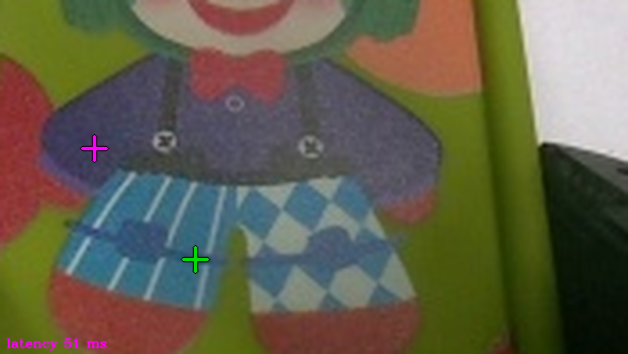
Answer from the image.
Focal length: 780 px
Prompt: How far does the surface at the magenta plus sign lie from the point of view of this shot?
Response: 8cm

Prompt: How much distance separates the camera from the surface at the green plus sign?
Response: 8cm

